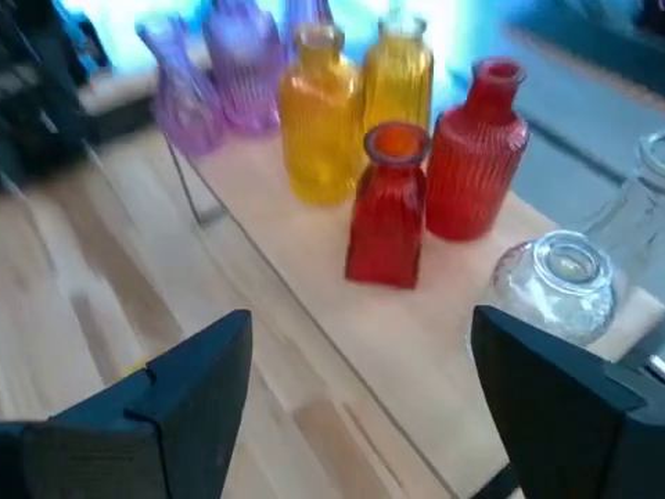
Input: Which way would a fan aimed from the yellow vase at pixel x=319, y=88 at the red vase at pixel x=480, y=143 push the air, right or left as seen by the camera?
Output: right
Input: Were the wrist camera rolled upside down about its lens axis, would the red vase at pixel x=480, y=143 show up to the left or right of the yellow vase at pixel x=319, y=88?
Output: left
